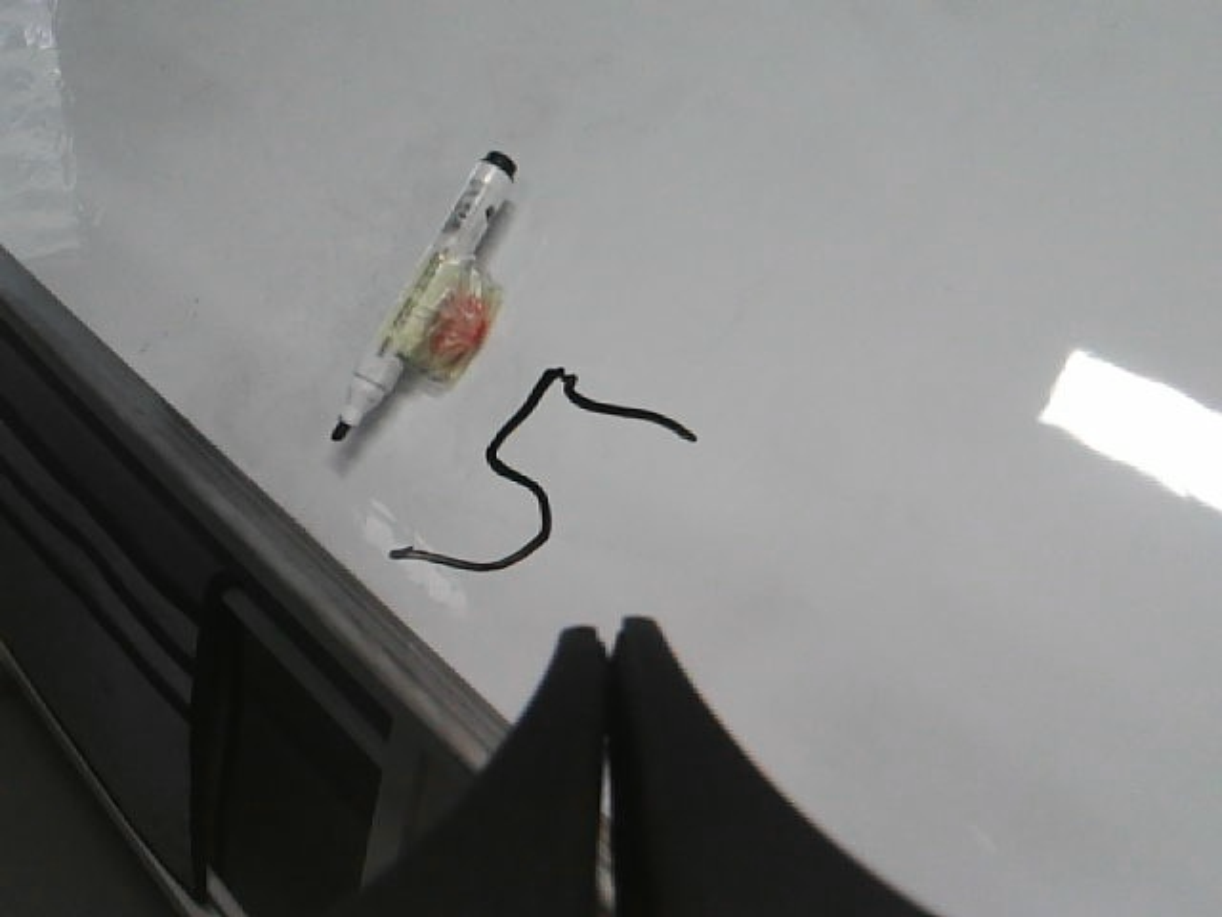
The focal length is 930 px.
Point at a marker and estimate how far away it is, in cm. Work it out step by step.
Location: (434, 329)
Edge pixels: (405, 289), (484, 335)
Apparent size = √((484 − 405)² + (335 − 289)²) = 91 px
Actual size ≈ 3.6 cm
Distance = focal length × actual size ÷ apparent size = 930 × 3.6 ÷ 91 = 36.8 cm
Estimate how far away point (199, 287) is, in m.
0.433
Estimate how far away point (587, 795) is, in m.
0.077
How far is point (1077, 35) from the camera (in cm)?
34.5
